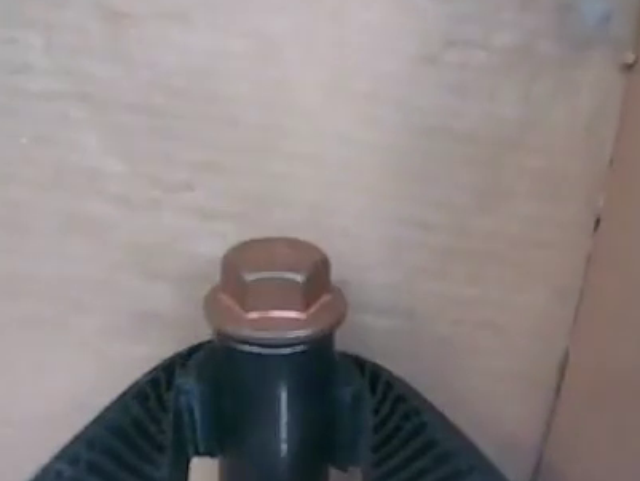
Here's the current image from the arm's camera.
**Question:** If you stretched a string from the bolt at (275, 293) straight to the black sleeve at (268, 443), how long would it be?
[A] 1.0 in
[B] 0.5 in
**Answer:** A

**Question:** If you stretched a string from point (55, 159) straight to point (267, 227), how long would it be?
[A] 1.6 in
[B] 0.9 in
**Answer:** A

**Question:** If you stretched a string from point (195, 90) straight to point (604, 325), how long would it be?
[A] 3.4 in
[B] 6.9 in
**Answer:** A

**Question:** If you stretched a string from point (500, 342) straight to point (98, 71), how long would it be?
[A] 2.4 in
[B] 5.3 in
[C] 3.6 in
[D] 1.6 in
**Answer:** C

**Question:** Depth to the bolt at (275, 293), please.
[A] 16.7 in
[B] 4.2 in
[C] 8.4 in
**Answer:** B

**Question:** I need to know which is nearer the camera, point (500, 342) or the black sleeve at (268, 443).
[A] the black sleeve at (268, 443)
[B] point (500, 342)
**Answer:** A

